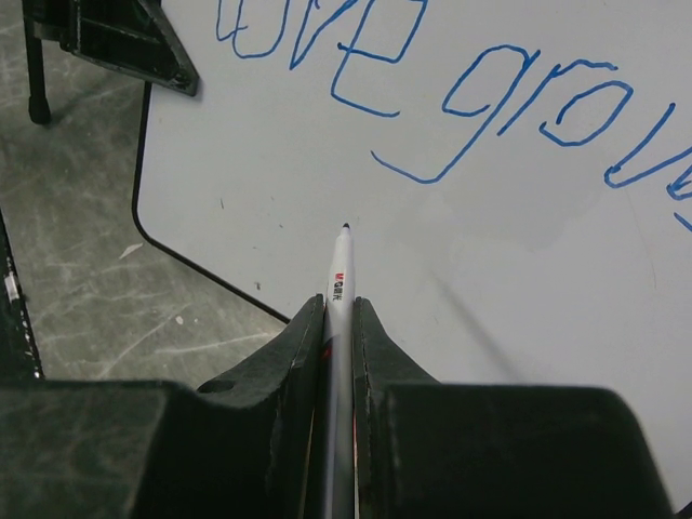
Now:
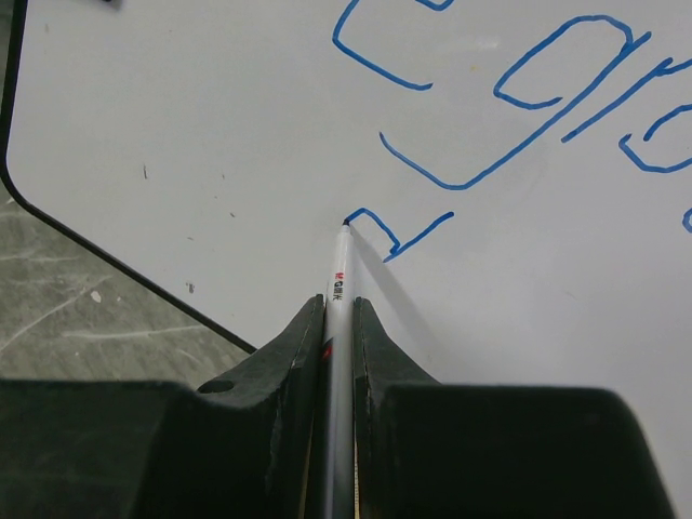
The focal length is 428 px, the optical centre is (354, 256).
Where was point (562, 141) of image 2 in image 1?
[498, 134]
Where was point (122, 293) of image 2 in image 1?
[199, 315]
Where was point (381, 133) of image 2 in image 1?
[372, 151]
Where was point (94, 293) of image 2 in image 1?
[178, 318]
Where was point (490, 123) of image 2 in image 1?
[444, 131]
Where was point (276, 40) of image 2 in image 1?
[295, 101]
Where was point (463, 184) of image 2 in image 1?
[434, 178]
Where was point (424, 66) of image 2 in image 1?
[393, 100]
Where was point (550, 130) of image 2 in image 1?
[488, 128]
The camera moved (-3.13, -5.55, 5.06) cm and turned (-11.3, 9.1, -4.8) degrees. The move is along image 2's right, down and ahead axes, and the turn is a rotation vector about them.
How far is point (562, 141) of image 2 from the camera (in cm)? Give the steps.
Match in image 1: (498, 134)
Lens distortion: small
Without the rotation = (498, 134) rotated by (11.3, -9.1, 4.8) degrees = (447, 54)
Parallax in x = 447 - 562 = -115 px
Pixels from centre = 447 - 354 = 93 px
Depth = (focal length * move right - pixels from centre * move ahead) / parallax = (428 * (-3.13) - 93 * 5.06) / (-115) = (-1339.64 - 470.58) / (-115) = -1810.22 / (-115) = 15.7 cm
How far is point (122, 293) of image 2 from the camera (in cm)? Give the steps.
Match in image 1: (199, 315)
Lens distortion: small
Without the rotation = (199, 315) rotated by (11.3, -9.1, 4.8) degrees = (116, 214)
Parallax in y = 214 - 293 = -79 px
Pixels from centre = 214 - 256 = -42 px
Depth = (focal length * move down - pixels from centre * move ahead) / parallax = (428 * (-5.55) - (-42) * 5.06) / (-79) = (-2375.4 - (-212.52)) / (-79) = -2162.88 / (-79) = 27.4 cm
